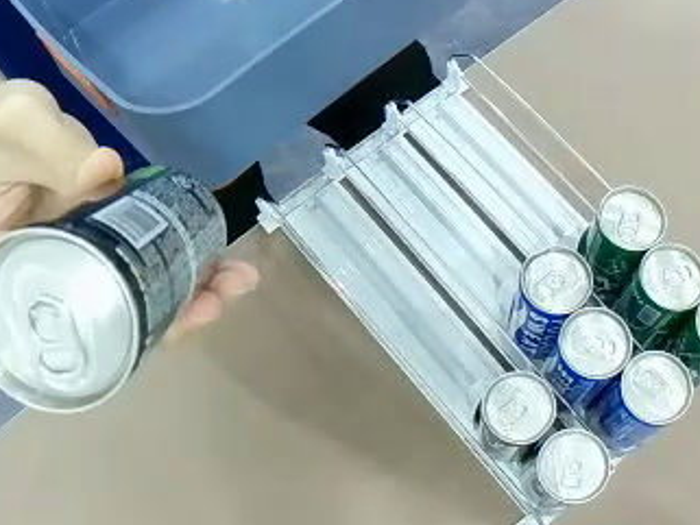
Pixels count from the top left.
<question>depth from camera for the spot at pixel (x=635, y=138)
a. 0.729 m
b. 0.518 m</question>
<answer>a</answer>
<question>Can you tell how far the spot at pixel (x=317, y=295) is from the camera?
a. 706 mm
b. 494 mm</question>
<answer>a</answer>
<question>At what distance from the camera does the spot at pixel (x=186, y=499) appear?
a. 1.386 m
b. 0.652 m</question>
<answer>b</answer>
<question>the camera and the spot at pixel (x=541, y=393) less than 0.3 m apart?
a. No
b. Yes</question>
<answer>a</answer>
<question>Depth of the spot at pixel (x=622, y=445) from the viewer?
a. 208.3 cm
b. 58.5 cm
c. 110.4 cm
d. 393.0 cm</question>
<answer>b</answer>
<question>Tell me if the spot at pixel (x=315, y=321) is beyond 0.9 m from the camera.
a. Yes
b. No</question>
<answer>b</answer>
